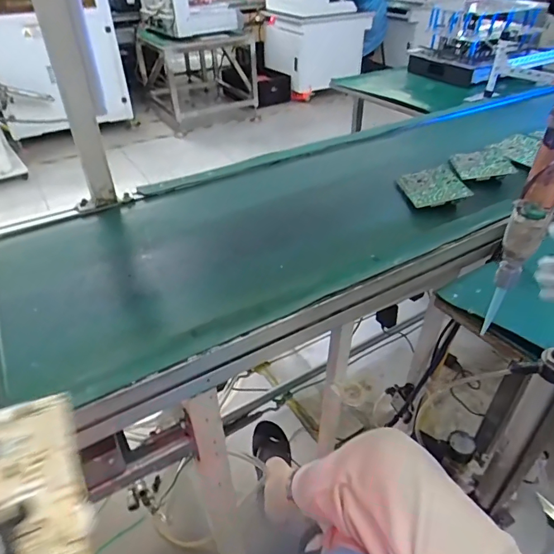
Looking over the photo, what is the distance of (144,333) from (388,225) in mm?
430

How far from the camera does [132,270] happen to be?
648 millimetres

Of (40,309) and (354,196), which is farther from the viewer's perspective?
(354,196)

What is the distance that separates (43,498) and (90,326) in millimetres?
293

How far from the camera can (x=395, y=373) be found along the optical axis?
4.751 ft

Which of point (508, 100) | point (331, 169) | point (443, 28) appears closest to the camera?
point (331, 169)

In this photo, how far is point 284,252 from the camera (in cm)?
67.0

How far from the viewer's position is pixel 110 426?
1.554ft

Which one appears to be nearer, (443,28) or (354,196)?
(354,196)

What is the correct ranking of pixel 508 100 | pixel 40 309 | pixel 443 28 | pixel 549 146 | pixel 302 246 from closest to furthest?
pixel 549 146 < pixel 40 309 < pixel 302 246 < pixel 508 100 < pixel 443 28

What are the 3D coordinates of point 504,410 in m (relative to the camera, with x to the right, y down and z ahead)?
(0.402, 0.235, 0.758)

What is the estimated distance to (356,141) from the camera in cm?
104.6

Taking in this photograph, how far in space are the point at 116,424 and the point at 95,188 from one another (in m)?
0.466

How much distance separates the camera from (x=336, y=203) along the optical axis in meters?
0.845

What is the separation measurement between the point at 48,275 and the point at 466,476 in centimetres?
70.7

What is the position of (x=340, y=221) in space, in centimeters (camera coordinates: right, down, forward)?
(11.4, -9.9, 77.4)

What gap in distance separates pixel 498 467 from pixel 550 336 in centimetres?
27.7

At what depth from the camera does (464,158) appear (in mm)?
901

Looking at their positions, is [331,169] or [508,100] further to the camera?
[508,100]

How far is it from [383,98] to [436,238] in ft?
3.288

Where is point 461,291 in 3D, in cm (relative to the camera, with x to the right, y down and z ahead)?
(28.1, 2.3, 65.5)

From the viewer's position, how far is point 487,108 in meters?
1.238

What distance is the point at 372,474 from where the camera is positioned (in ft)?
1.986
